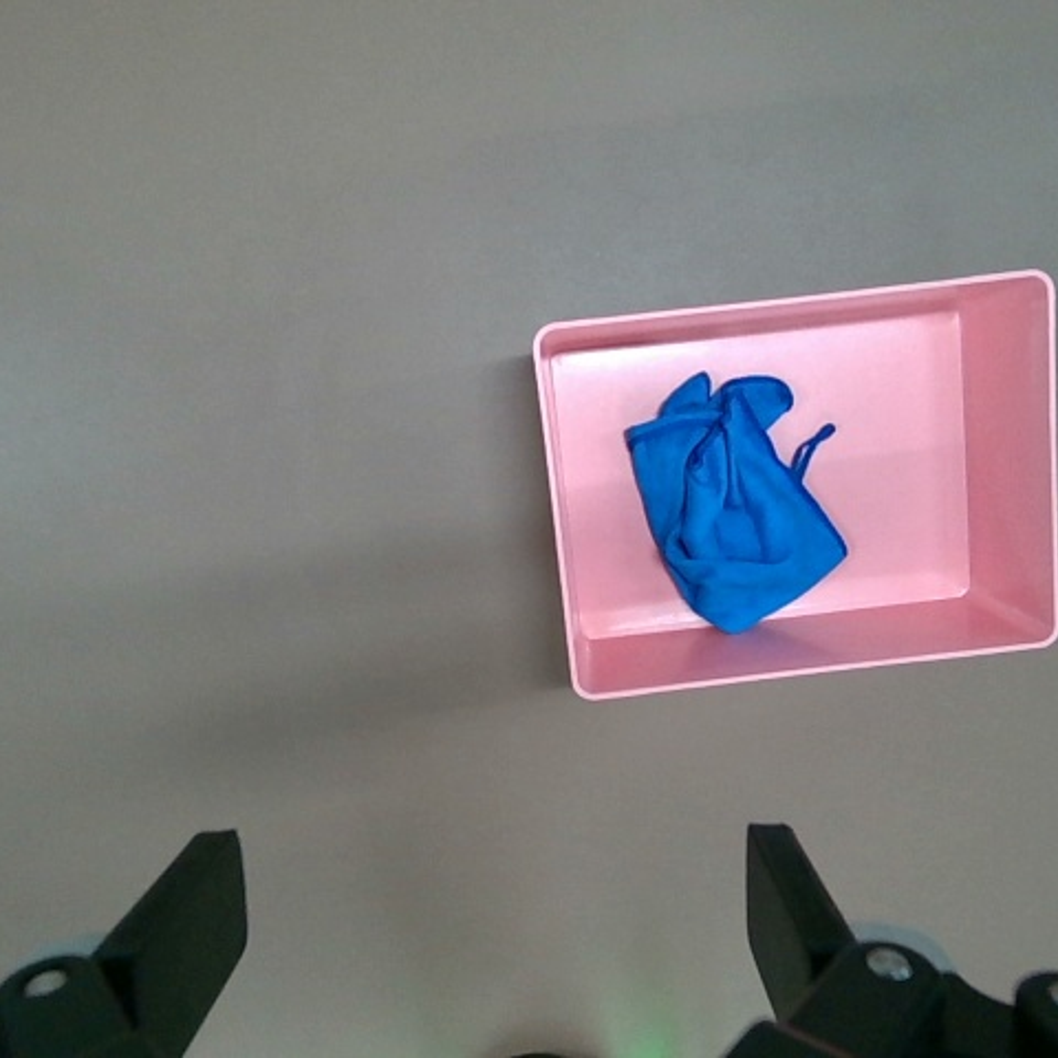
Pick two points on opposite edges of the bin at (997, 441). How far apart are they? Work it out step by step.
True size ≈ 33.7 cm
Edge pixels: (555, 514), (1054, 459)
Apparent size = √((1054 - 555)² + (514 - 459)²) = 502 px
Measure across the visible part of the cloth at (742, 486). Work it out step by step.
True size ≈ 17.8 cm
Edge pixels: (680, 386), (807, 592)
Apparent size = √((807 - 680)² + (592 - 386)²) = 242 px
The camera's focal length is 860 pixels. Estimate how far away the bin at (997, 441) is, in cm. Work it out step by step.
Depth = focal length · true size / apparent size = 860 · 33.7 / 502 = 57.7 cm
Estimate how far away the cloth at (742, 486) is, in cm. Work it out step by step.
Depth = focal length · true size / apparent size = 860 · 17.8 / 242 = 63.3 cm
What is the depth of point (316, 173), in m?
0.594
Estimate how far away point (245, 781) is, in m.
0.669
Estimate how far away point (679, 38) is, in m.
0.580
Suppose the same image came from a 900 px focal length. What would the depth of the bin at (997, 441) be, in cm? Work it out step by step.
Depth = focal length · true size / apparent size = 900 · 33.7 / 502 = 60.4 cm
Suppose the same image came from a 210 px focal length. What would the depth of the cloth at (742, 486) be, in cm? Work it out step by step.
Depth = focal length · true size / apparent size = 210 · 17.8 / 242 = 15.4 cm
